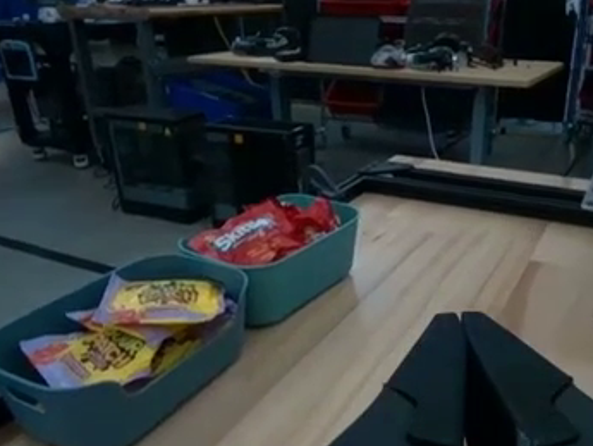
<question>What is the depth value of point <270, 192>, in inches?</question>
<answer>105.7 inches from the camera.</answer>
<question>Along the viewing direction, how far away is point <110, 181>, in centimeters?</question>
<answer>That's 370.6 centimeters.</answer>
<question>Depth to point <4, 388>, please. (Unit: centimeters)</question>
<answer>Its depth is about 34.1 centimeters.</answer>
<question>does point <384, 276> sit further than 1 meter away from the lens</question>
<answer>no</answer>
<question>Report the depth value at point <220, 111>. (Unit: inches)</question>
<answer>132.2 inches, roughly.</answer>
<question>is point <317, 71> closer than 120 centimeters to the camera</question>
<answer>no</answer>
